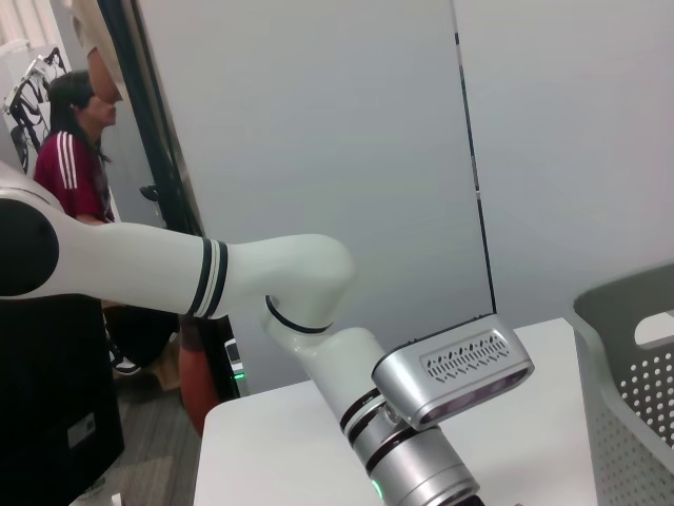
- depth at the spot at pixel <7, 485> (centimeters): 80.0
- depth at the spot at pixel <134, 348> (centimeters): 264.6
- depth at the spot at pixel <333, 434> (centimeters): 69.9
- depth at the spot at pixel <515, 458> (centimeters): 59.9
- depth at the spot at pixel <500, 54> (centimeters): 84.7
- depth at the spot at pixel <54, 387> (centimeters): 85.8
